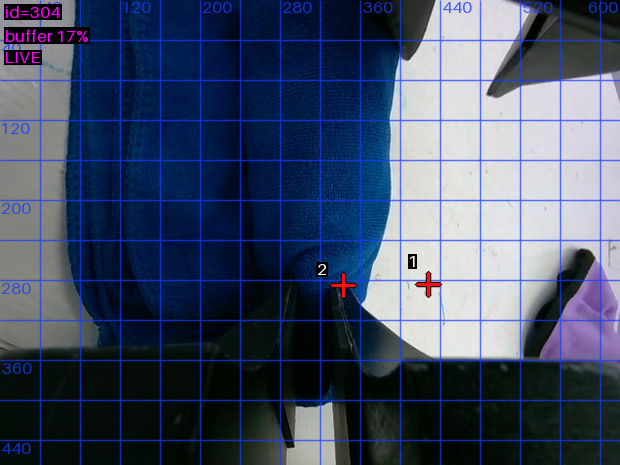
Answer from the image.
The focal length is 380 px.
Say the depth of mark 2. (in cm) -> 12.9 centimeters
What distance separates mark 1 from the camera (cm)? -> 26.7 centimeters
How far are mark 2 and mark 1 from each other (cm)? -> 15.5 centimeters
